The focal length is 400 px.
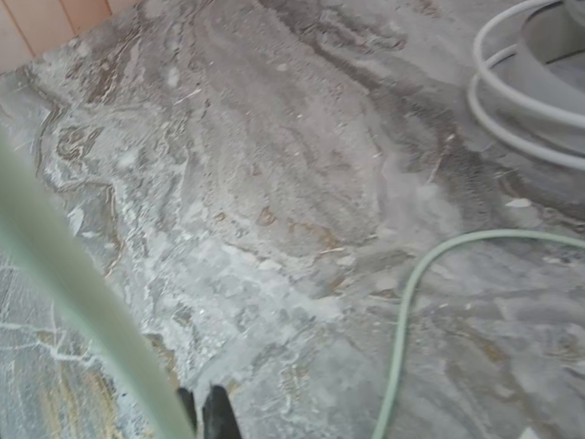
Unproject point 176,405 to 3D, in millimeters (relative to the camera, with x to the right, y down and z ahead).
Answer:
(-18, 27, 61)

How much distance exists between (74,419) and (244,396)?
0.098 metres

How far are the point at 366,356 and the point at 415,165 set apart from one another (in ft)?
0.448

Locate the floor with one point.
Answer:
[408, 313]

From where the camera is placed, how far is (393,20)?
16.41 inches

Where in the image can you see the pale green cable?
[86,275]

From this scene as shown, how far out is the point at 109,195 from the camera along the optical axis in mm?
308

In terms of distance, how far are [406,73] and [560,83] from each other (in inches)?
4.67

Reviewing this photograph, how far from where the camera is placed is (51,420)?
21.7cm

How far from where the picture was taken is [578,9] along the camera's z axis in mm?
321

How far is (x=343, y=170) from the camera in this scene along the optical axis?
12.26 inches

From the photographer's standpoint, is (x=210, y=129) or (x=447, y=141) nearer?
(x=447, y=141)

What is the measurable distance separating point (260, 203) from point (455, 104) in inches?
6.76

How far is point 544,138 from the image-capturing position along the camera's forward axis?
29.9 cm

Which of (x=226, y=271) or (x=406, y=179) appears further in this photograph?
(x=406, y=179)

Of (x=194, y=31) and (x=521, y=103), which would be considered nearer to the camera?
(x=521, y=103)

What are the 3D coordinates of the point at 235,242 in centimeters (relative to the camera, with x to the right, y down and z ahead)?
(-4.2, 1.5, 28.0)

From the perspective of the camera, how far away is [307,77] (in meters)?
0.377

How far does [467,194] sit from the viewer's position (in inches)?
11.64
